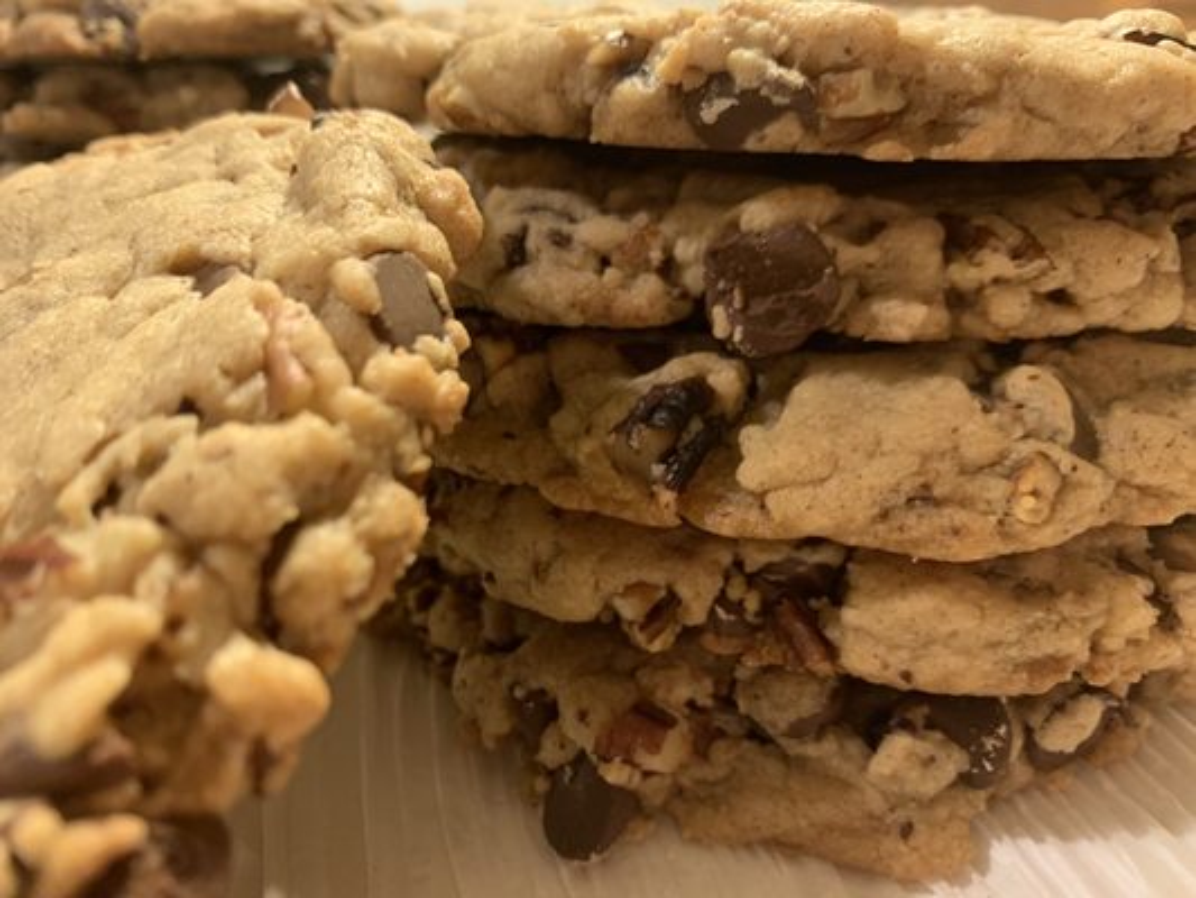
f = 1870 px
Estimate the true distance between point <70, 326> and point <750, 569>. I need it in m.
0.070
How far apart are the cookie with visible nut @ <752, 739> and point <348, 326> in real space, point to point, in m?
0.074
depth of point <348, 326>
I need it in m.
0.153
Estimate the camera's range to the cookie with visible nut @ <752, 739>. I need it in m.
0.201
Find the distance between point <1114, 418> and the camera. I need it in m.
0.184
Give the depth of point <750, 569> relative to the camera. I need it in m.
0.189
